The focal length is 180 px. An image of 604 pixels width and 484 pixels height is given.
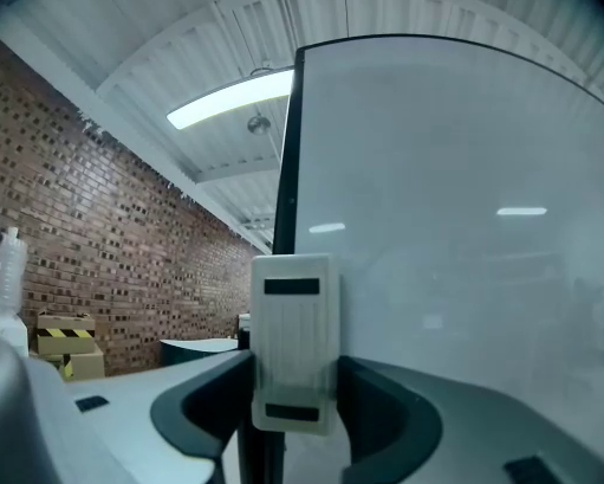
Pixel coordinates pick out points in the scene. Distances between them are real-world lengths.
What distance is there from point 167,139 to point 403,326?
9.109ft

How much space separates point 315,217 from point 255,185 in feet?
9.688

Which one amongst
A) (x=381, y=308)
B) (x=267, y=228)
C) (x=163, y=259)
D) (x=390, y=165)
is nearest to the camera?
(x=381, y=308)

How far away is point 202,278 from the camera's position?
2.461 metres

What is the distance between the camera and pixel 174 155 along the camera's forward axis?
78.53 inches

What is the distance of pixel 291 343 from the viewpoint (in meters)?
0.085

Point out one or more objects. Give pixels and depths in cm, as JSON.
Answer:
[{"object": "eraser", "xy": [296, 329], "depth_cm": 8.7}]

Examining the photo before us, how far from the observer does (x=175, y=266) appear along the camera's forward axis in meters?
1.956

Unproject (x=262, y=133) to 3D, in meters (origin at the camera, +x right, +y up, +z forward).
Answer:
(-0.335, 0.969, 1.456)

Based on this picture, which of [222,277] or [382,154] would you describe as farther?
[222,277]

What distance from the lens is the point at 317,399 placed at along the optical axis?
0.249ft

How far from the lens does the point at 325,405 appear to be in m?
0.075

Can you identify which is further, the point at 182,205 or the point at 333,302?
the point at 182,205

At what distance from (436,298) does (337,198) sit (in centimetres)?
11.1

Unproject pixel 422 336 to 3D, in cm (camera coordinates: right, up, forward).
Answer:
(8.6, -6.5, 10.2)

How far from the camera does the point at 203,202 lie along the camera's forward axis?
2.577 m

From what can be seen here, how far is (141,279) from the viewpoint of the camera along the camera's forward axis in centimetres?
145.4

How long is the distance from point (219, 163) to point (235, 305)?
263.7 centimetres
